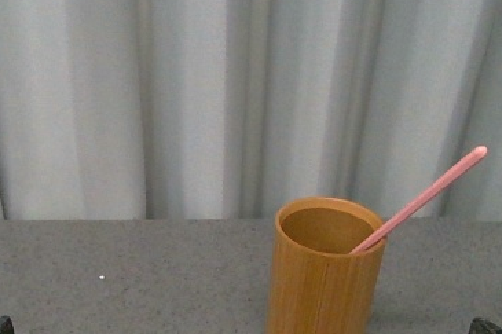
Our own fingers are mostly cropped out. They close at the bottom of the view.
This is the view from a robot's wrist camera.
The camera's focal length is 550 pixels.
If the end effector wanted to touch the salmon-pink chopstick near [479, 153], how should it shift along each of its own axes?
right: 16.7 centimetres, then down: 6.5 centimetres, then forward: 22.3 centimetres
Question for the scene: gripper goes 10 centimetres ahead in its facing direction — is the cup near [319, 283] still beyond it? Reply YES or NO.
YES
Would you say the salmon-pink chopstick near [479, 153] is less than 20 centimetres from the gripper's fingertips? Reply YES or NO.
NO
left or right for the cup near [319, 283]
right
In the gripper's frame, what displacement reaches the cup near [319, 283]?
right: 8.6 centimetres, then down: 16.9 centimetres, then forward: 23.2 centimetres
